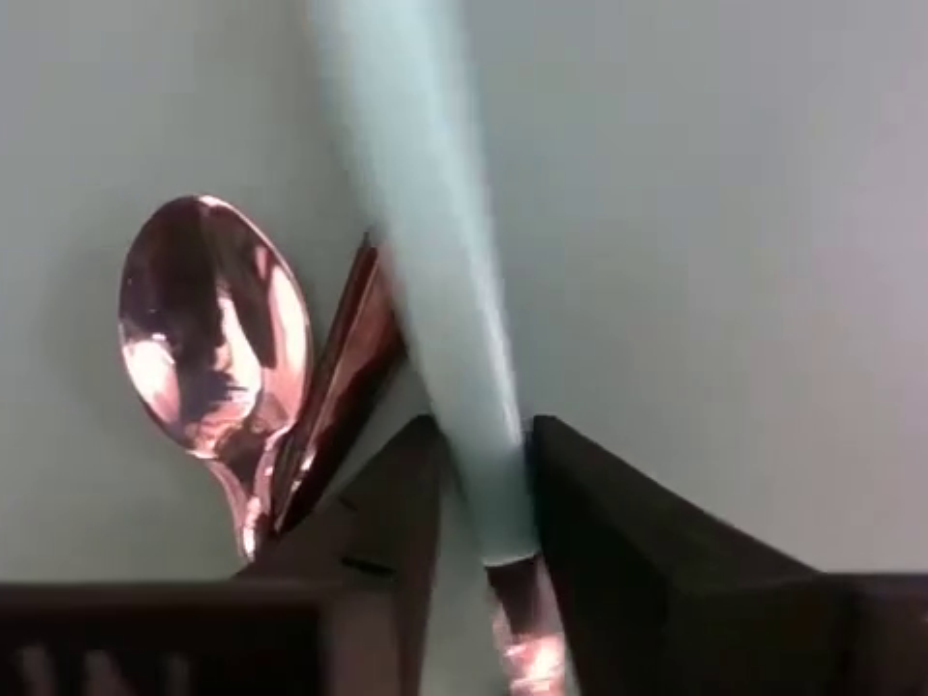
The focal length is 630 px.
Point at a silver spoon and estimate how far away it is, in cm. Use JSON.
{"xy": [215, 335], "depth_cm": 8.8}
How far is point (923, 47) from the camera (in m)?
0.10
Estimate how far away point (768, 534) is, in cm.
9.6
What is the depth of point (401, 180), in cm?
9.1
